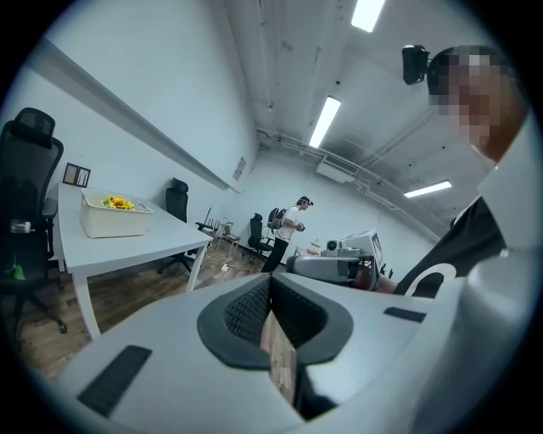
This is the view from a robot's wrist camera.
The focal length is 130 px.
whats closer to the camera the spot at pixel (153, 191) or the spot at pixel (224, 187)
the spot at pixel (153, 191)
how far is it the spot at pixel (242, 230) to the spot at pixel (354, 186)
approximately 3.57 meters
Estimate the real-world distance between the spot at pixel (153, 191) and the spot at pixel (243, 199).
approximately 2.42 meters
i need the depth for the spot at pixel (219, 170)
approximately 2.17 meters
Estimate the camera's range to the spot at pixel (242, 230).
approximately 3.47 meters
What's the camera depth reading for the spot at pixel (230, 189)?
approximately 3.19 meters
